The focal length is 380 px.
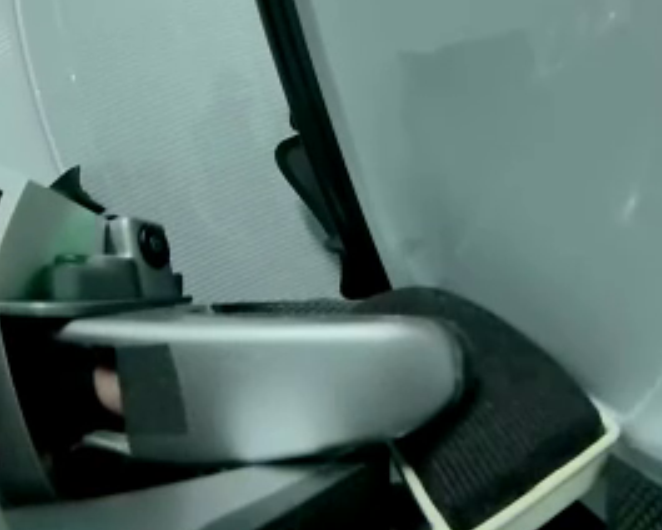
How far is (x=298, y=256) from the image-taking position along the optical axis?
1.267 metres

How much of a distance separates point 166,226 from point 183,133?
10.51 inches

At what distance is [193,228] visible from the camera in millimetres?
1198

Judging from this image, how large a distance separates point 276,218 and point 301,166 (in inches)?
8.74

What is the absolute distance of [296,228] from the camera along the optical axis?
1.243m

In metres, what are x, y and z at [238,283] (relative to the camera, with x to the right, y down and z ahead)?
(-0.290, 0.058, 1.261)

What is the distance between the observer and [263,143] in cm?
115.8

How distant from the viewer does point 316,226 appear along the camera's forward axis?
1249mm

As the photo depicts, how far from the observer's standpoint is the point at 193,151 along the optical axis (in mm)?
1139

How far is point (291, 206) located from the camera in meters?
1.221

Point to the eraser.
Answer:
[508,441]

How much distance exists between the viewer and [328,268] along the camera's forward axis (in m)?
1.294

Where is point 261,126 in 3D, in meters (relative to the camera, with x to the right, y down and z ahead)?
(-0.220, -0.400, 1.144)
